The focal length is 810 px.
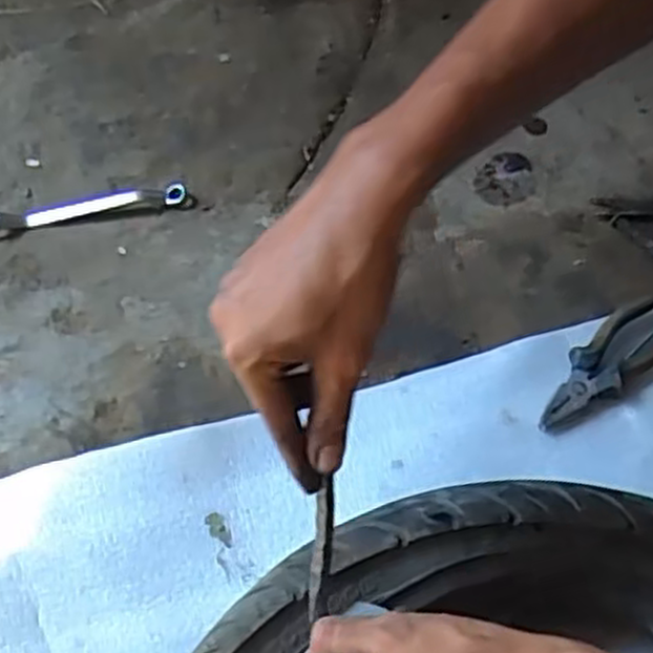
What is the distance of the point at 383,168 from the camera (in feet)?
1.195

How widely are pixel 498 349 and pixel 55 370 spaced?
0.371 metres

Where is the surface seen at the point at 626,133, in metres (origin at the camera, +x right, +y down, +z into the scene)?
(0.299, -0.191, 0.814)

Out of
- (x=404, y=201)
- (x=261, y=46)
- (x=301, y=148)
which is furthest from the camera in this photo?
(x=261, y=46)

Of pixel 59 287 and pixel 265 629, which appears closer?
pixel 265 629

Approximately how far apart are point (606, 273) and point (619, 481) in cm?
20.1

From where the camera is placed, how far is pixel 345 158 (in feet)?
1.260

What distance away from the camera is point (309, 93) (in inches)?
34.16

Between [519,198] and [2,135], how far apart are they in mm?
522

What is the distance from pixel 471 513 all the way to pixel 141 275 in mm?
380

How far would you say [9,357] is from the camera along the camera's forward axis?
0.698m

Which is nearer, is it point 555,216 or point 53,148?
point 555,216

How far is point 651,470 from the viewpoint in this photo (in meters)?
0.602

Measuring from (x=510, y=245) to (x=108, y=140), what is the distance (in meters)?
0.411

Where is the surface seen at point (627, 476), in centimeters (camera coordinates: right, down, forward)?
(22.6, 11.2, 60.1)

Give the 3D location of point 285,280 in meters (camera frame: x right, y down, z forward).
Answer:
(-0.019, -0.021, 0.383)

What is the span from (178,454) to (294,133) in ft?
1.216

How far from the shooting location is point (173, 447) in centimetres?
61.8

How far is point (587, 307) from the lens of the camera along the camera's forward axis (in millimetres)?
703

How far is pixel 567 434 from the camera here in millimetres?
624

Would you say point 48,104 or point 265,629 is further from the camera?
point 48,104

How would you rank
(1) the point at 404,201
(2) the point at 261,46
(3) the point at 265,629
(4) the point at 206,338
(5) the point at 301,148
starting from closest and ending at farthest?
(1) the point at 404,201, (3) the point at 265,629, (4) the point at 206,338, (5) the point at 301,148, (2) the point at 261,46

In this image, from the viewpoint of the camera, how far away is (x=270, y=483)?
0.615 meters
